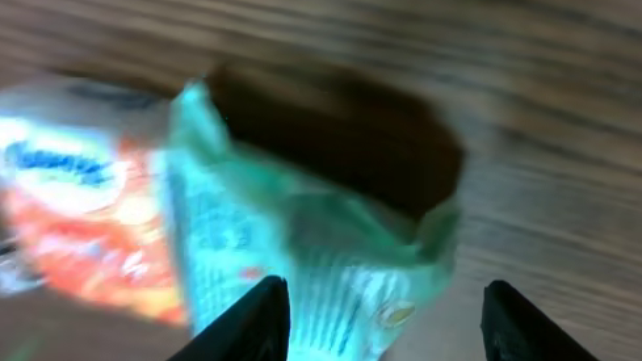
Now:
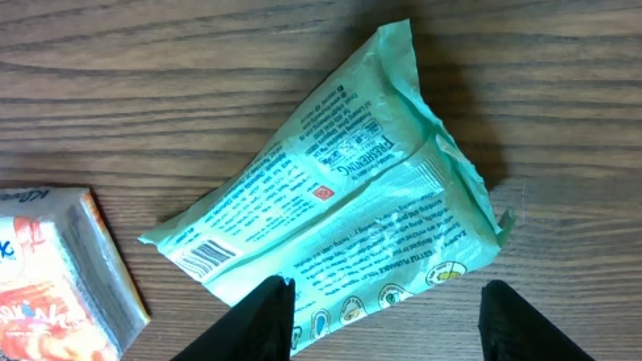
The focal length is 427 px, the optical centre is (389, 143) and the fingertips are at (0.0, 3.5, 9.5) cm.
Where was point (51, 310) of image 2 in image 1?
[130, 257]
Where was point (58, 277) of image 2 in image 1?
[152, 227]
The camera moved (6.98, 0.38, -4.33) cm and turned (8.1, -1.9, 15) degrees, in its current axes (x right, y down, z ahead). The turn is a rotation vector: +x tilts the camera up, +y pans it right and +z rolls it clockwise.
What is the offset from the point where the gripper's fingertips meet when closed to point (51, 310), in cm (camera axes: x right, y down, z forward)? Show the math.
Match in image 1: (130, 257)
Lens distortion: small
With the camera's turn undone = (130, 257) rotated by (-8.1, 1.9, -15) degrees = (182, 387)
Shift in x = 182 − 51 = 131 px
Pixels from centre = 182 − 389 = -207 px
Depth = (focal length × move right − pixels from centre × move ahead) / shift = (427 × 6.98 − (-207) × (-4.33)) / 131 = (2980.46 − 896.31) / 131 = 2084.15 / 131 = 15.9 cm
Right of the camera ≈ -12.8 cm
Down from the camera ≈ 6.3 cm
From the fingertips = (right, down, depth) − fingertips = (-12.8, 6.3, 15.9) − (0.0, 3.5, 9.5) = (-12.8, 2.8, 6.4) cm
Between the fingers? no
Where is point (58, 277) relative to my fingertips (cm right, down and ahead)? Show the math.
Match in image 1: (152, 227)
Lens distortion: small
With the camera's turn undone = (152, 227) rotated by (-8.1, 1.9, -15) degrees = (198, 349)
Shift in x = 198 − 58 = 140 px
Pixels from centre = 198 − 389 = -191 px
Depth = (focal length × move right − pixels from centre × move ahead) / shift = (427 × 6.98 − (-191) × (-4.33)) / 140 = (2980.46 − 827.03) / 140 = 2153.43 / 140 = 15.4 cm
Right of the camera ≈ -12.1 cm
Down from the camera ≈ 4.9 cm
From the fingertips = (right, down, depth) − fingertips = (-12.1, 4.9, 15.4) − (0.0, 3.5, 9.5) = (-12.1, 1.4, 5.9) cm
Between the fingers? no
